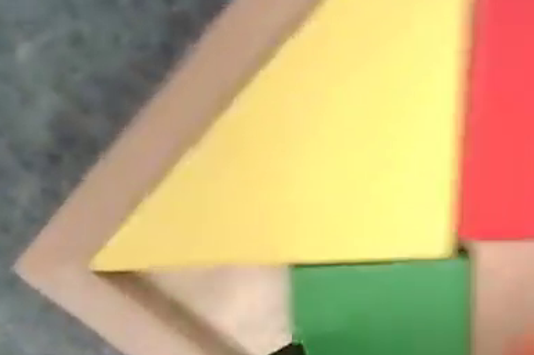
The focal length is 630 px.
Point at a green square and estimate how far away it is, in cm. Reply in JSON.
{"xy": [382, 337], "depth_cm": 13.2}
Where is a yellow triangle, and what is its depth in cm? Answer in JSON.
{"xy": [321, 144], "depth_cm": 11.7}
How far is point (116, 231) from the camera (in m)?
0.121
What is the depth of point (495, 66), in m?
0.115
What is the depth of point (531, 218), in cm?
12.6
